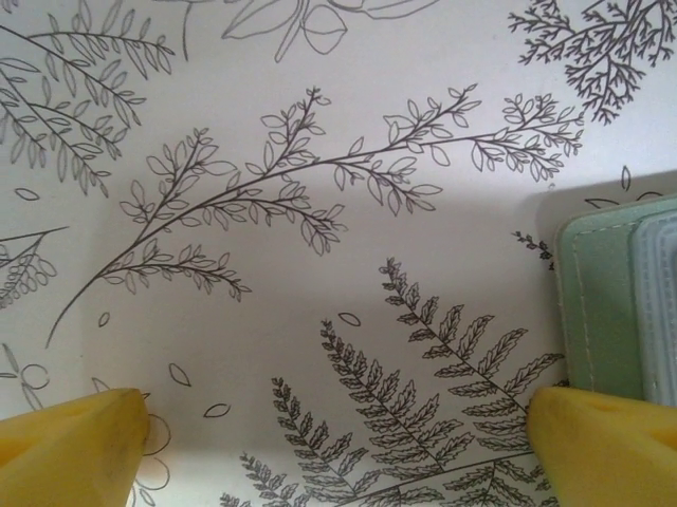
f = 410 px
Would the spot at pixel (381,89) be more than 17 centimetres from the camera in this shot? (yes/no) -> No
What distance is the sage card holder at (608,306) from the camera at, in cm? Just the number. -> 8.6
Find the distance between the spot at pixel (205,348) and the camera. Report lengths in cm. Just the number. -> 9.6
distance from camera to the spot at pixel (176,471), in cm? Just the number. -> 10.0
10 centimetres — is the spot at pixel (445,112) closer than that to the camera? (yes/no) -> Yes
